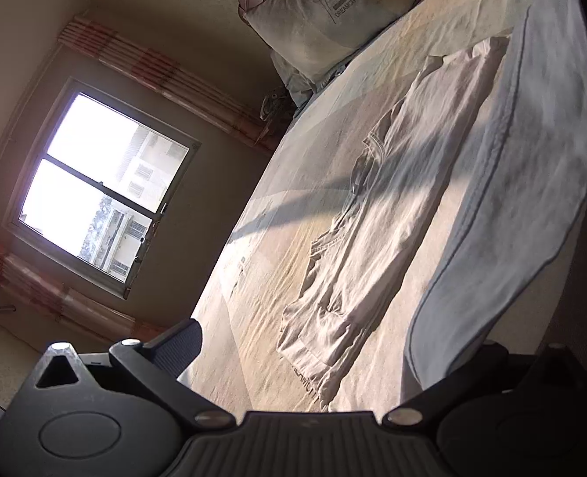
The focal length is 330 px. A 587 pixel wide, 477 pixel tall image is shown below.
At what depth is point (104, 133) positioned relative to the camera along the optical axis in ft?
7.468

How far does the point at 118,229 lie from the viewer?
239.7 centimetres

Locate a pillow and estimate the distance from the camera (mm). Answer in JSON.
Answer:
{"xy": [326, 15], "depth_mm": 784}

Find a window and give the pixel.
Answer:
[98,195]

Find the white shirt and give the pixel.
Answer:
[510, 212]

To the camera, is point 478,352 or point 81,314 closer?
point 478,352

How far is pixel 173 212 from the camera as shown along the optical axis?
237.9 centimetres

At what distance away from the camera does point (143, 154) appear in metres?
2.383

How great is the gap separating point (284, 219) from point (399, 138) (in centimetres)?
37.1

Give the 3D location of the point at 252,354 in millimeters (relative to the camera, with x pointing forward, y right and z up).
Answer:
(497, -67, -184)

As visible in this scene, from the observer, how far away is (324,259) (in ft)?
1.429

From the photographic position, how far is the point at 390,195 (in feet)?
1.140

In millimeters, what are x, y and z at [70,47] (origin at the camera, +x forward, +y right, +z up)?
(1891, -1866, 1580)

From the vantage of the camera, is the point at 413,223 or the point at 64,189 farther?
the point at 64,189

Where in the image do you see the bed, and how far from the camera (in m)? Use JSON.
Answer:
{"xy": [269, 278], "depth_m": 0.604}

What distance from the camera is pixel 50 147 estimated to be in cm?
215.4

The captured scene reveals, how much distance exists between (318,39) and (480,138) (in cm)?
84.2

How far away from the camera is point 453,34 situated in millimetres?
391

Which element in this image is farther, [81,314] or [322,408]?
[81,314]

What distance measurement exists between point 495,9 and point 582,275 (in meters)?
0.393

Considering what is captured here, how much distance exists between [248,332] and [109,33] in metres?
2.674
